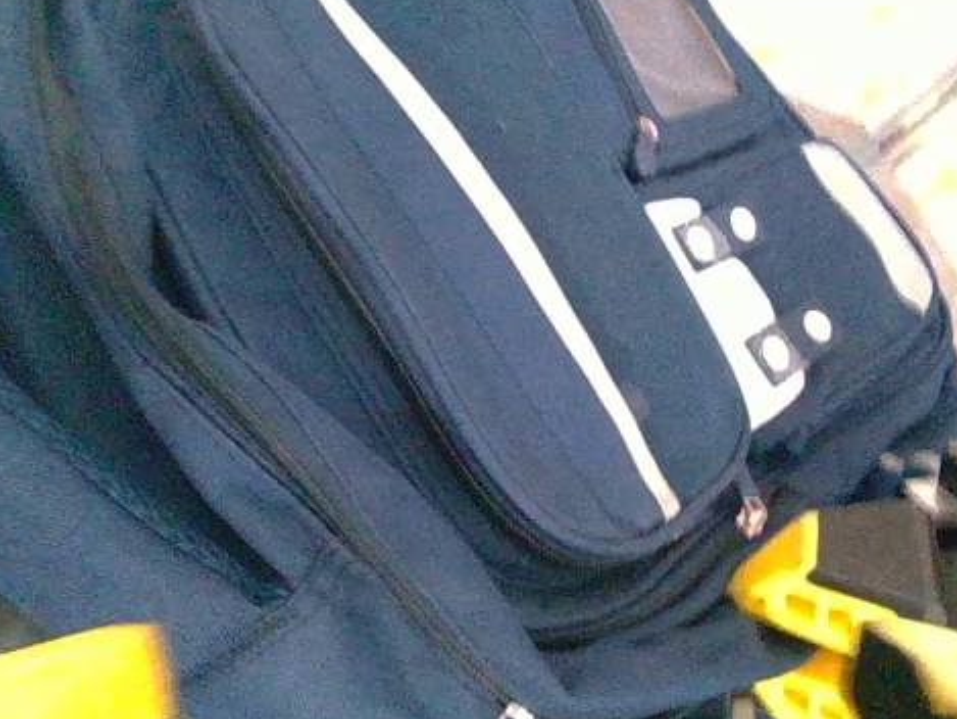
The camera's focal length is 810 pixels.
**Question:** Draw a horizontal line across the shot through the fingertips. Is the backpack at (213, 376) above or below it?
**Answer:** In the shot, the backpack at (213, 376) is above the fingertips.

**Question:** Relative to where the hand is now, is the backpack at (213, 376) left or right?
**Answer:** My answer: left.

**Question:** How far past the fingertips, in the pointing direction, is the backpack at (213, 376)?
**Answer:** Approximately 7.7 cm.

